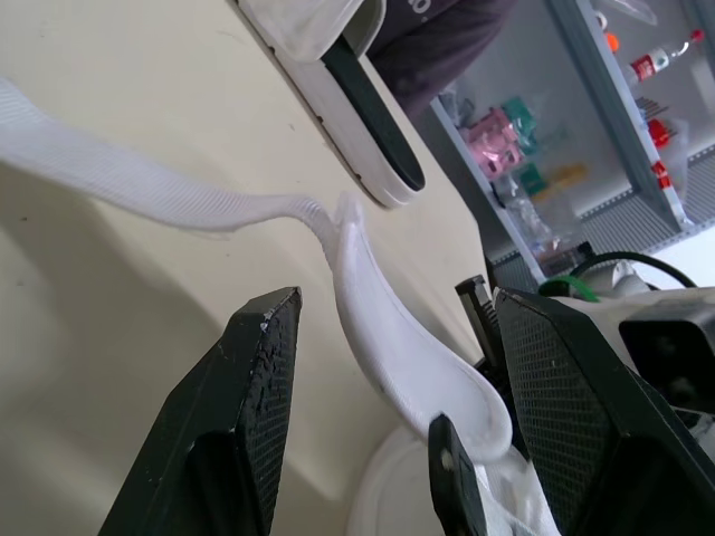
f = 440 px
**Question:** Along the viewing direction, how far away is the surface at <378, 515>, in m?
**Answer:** 0.141 m

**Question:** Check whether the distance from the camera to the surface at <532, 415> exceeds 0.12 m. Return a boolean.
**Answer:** false

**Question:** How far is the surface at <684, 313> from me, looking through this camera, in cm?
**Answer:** 17.2 cm

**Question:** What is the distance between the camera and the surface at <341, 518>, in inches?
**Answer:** 5.5 in

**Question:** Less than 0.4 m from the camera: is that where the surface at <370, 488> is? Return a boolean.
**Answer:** true

